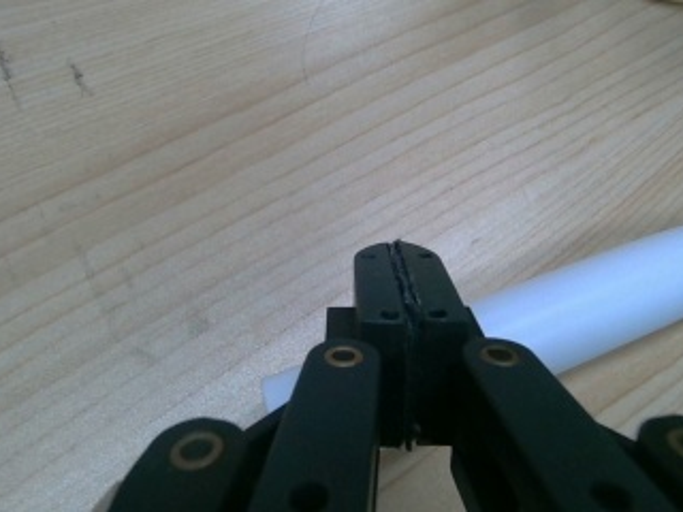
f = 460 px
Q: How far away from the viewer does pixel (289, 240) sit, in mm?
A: 142 millimeters
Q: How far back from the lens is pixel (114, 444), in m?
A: 0.118 meters
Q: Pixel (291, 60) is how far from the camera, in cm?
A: 17.0 centimeters
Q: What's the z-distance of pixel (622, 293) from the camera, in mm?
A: 127 millimeters
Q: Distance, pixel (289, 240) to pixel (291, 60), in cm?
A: 7.2 centimeters
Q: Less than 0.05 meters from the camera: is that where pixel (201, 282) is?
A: No
